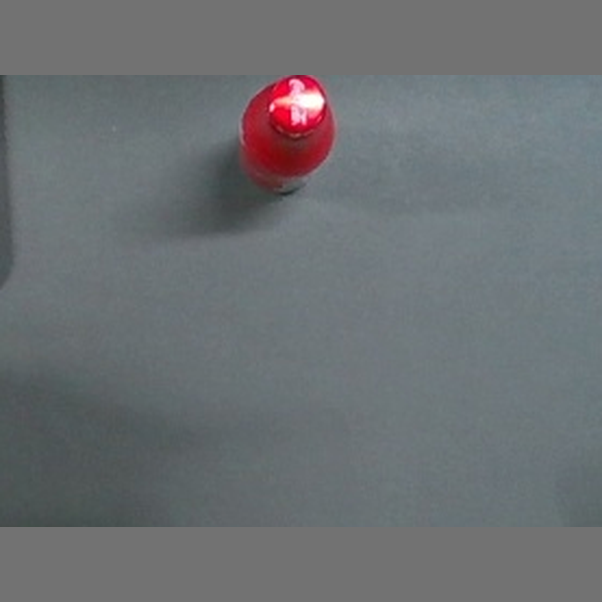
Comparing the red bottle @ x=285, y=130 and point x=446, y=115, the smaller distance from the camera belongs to the red bottle @ x=285, y=130.
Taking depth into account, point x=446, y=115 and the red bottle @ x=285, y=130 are 20.2 cm apart.
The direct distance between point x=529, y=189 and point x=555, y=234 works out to 3.6 cm.
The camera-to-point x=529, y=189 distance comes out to 59.8 cm.
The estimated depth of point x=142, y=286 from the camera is 57.4 cm.
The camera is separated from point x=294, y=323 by 58.6 cm.
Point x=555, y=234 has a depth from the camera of 60.1 cm.
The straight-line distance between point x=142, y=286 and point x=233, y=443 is 12.7 cm.
